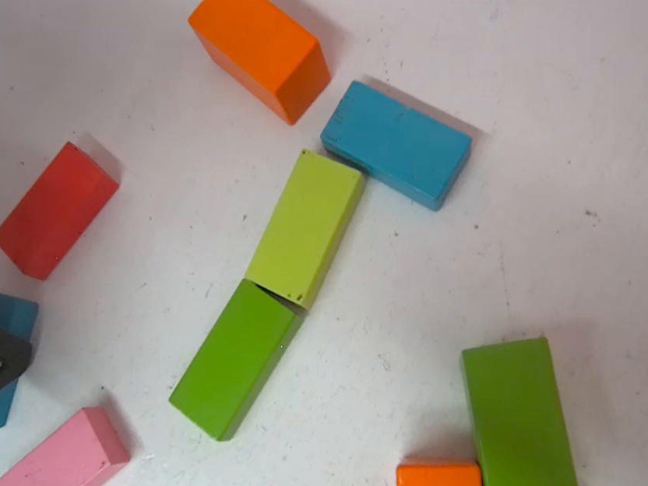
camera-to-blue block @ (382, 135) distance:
226 millimetres
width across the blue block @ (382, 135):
32 millimetres
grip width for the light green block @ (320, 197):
32 millimetres
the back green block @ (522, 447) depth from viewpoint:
178 millimetres
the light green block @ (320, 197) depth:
228 millimetres
